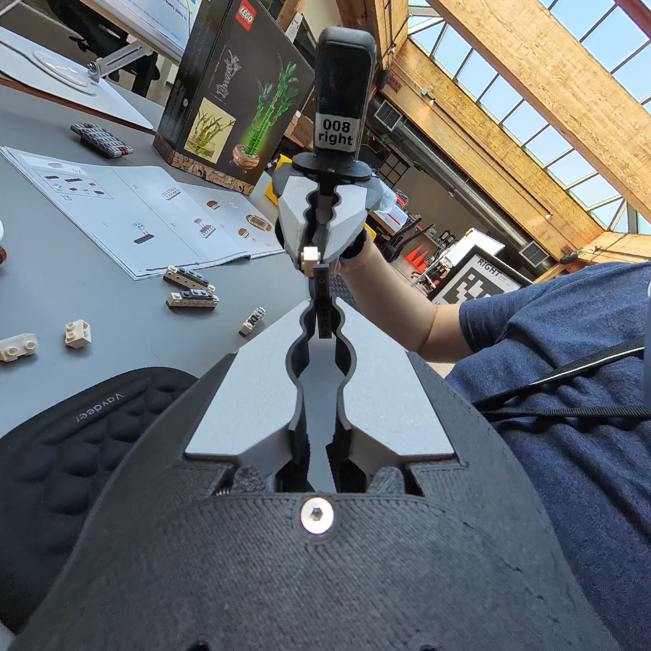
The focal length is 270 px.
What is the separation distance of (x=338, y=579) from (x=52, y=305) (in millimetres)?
248

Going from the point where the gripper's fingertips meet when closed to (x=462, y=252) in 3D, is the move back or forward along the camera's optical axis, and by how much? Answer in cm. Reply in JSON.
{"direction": "forward", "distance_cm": 406.5}

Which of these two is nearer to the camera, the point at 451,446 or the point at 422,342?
the point at 451,446

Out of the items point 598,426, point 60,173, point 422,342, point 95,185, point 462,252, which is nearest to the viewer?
point 598,426

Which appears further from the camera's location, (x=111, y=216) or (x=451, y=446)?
(x=111, y=216)

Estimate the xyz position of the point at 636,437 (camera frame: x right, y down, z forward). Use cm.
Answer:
(22.2, 8.0, 19.5)

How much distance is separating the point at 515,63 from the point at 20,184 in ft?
16.35

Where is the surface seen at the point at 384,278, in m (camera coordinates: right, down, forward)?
(0.085, -0.068, 0.392)

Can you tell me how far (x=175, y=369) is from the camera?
0.656ft

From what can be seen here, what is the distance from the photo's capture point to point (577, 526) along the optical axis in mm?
174

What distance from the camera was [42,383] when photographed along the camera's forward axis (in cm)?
15.7

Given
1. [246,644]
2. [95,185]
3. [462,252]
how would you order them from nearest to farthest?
[246,644] < [95,185] < [462,252]

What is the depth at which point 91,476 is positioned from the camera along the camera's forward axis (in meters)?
0.13

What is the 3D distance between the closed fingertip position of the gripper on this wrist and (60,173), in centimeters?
33.5

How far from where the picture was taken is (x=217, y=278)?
0.34m

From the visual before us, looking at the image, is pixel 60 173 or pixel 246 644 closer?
pixel 246 644

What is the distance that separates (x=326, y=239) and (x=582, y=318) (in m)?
0.32

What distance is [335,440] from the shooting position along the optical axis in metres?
0.27

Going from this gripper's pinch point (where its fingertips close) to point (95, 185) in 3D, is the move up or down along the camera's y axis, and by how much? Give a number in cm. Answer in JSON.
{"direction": "up", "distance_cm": 14.2}

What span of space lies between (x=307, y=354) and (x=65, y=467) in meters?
0.13

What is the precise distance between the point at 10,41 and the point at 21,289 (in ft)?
1.60

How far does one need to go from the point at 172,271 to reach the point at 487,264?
1031mm

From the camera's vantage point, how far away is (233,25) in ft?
1.25

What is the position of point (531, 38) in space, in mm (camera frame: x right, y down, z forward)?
(2395, -3337, 3176)

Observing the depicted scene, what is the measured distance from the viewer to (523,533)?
51mm

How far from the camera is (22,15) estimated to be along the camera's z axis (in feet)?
7.11

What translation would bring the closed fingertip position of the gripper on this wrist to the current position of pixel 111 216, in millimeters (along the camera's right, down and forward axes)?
(-226, -101, 136)
